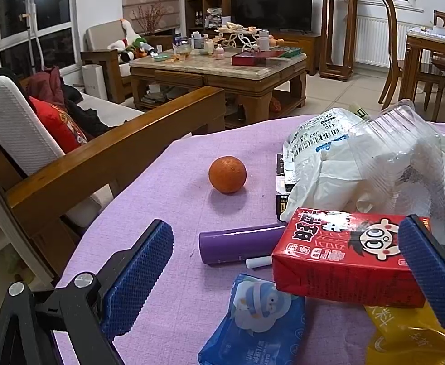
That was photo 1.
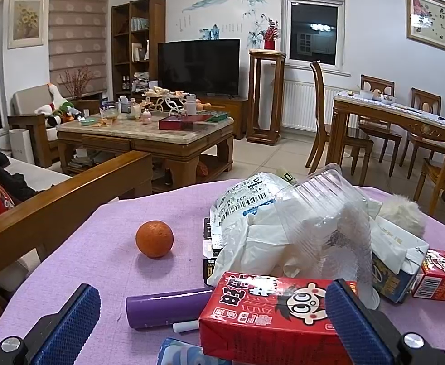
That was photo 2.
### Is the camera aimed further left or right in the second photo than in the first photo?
right

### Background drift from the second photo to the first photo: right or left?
right

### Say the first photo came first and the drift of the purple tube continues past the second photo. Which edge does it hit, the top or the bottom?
the bottom

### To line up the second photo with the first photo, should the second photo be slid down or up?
up

